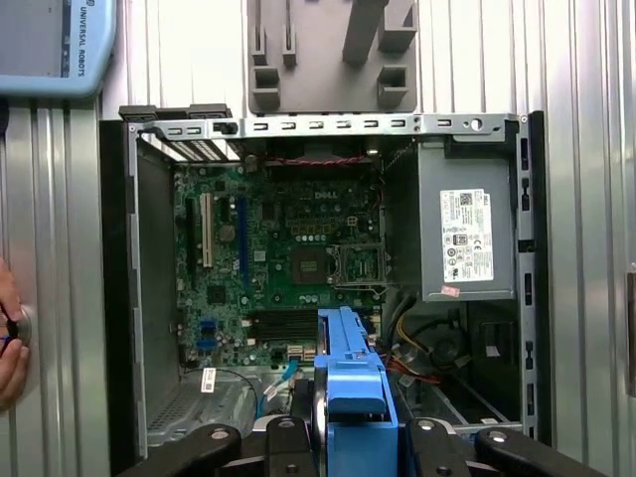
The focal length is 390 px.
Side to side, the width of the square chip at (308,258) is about 41 mm.
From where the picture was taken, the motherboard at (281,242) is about 468 mm away.
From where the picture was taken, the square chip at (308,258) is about 468 mm away.
